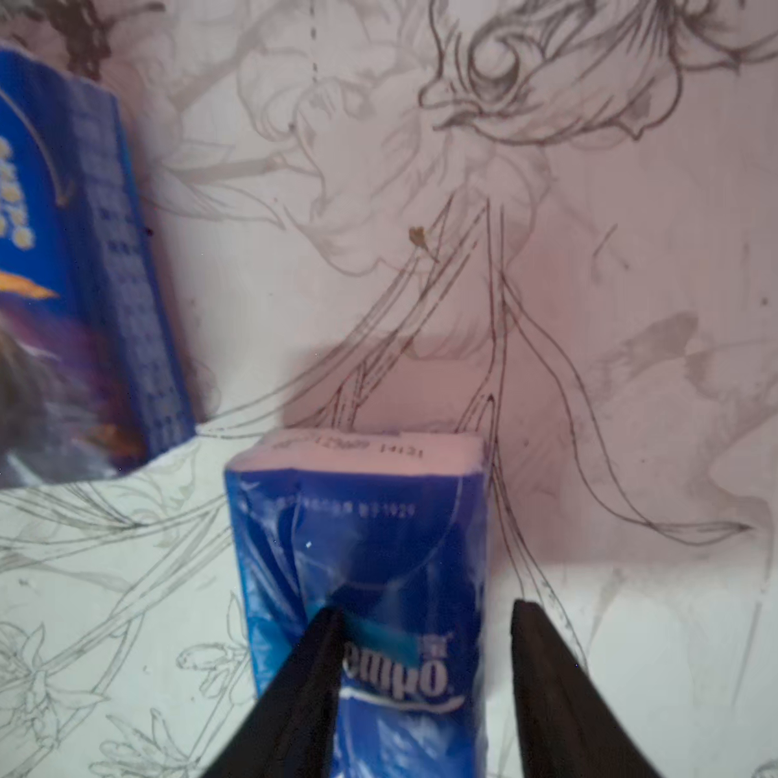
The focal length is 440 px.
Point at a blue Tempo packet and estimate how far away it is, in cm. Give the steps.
Pixel: (355, 540)
Edges: (244, 603), (483, 603)
Apparent span = 483 - 244 = 239 px
True span ~ 4.7 cm
Depth = focal length * true span / apparent span = 440 * 4.7 / 239 = 8.7 cm
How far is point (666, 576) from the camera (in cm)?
10.6
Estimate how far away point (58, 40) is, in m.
0.10
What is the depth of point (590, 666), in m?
0.11
